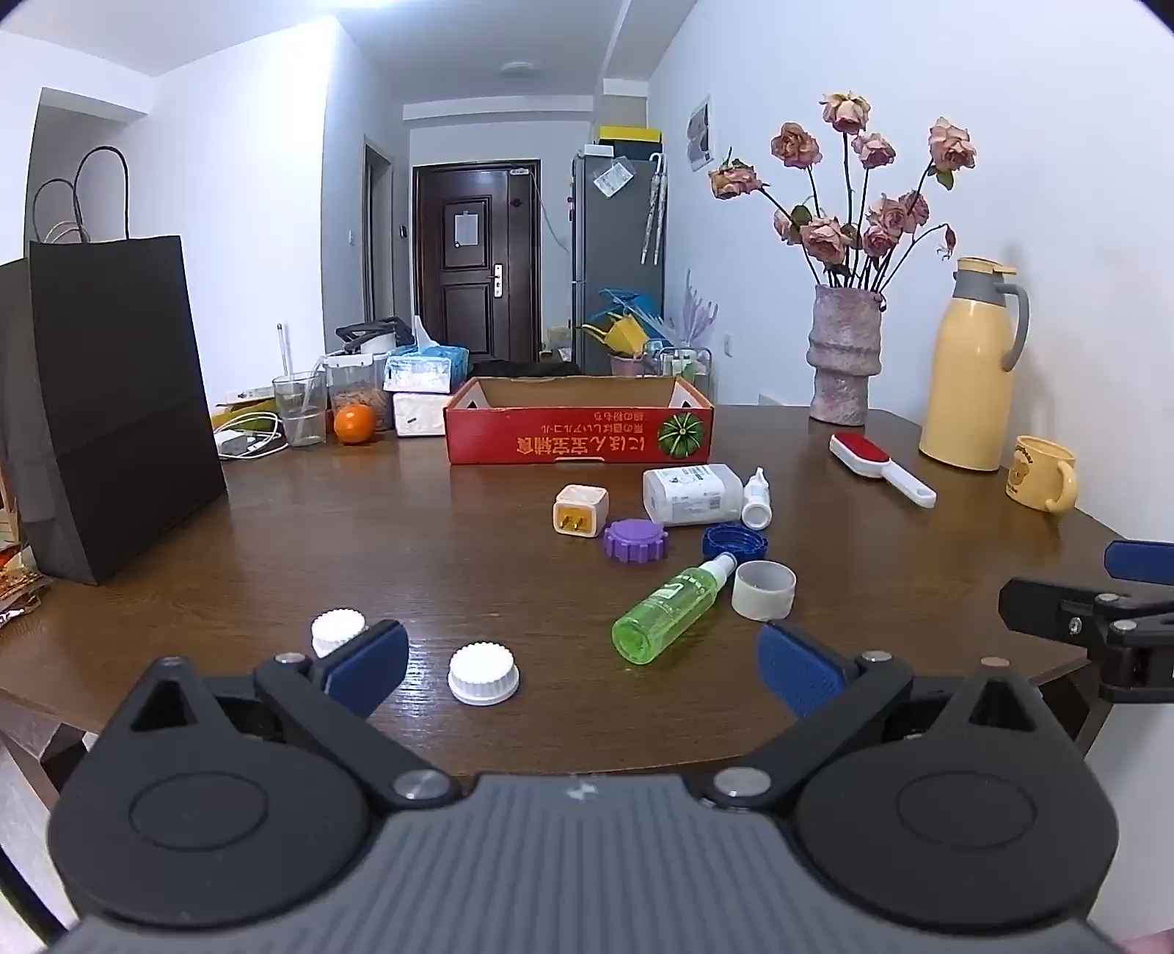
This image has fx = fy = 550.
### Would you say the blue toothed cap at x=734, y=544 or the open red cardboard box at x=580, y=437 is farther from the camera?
The open red cardboard box is the farther one.

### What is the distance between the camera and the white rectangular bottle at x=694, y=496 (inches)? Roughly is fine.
Roughly 19in.

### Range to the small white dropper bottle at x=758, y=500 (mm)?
502mm.

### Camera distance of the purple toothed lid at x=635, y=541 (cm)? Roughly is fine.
Depth: 44cm.

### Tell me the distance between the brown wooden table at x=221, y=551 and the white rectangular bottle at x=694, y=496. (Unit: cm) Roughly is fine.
That's roughly 46cm.

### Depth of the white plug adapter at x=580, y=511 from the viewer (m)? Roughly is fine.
It's roughly 0.48m from the lens.

